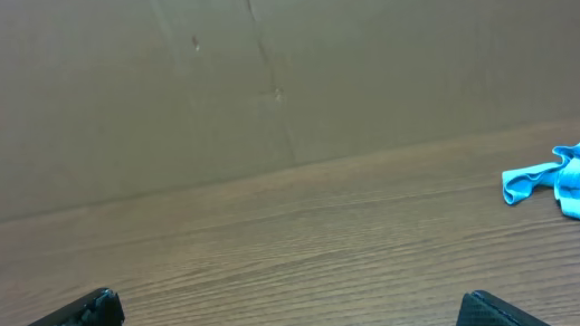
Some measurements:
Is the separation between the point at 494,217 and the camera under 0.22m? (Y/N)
N.
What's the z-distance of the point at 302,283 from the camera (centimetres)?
37.0
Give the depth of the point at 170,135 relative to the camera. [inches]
25.4
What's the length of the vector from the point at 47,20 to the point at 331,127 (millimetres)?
486
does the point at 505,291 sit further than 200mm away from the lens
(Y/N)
Y.
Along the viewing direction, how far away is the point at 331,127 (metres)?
0.603
